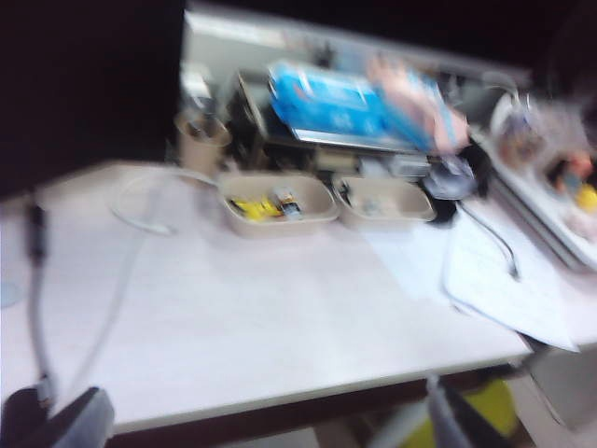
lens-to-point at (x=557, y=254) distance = 867 millimetres.
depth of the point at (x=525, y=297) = 737 millimetres.
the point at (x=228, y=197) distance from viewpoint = 653 millimetres.
